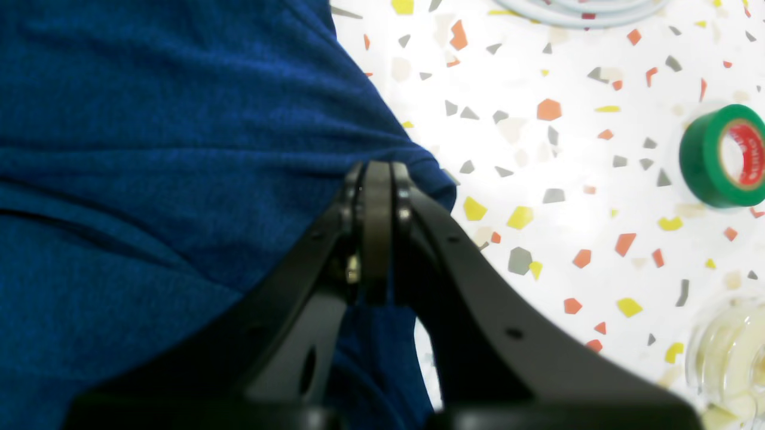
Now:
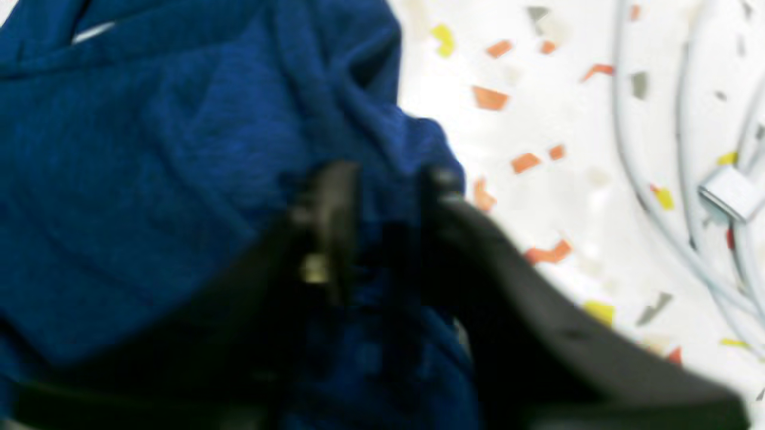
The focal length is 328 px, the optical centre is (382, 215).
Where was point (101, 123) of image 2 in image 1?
out of view
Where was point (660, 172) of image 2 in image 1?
out of view
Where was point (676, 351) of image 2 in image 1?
[458, 23]
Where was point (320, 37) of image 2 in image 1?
out of view
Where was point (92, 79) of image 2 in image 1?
out of view
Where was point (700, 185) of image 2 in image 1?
out of view
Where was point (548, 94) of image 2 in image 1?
out of view
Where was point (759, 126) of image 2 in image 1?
out of view
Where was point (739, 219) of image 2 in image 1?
out of view
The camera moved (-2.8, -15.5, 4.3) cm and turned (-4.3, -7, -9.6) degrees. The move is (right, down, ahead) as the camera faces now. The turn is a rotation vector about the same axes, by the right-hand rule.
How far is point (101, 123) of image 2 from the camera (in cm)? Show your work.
Same point in image 1: out of view, so can't triangulate
Estimated depth ~ 12.2 cm
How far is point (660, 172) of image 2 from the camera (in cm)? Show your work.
Same point in image 1: out of view, so can't triangulate
Estimated depth ~ 11.5 cm
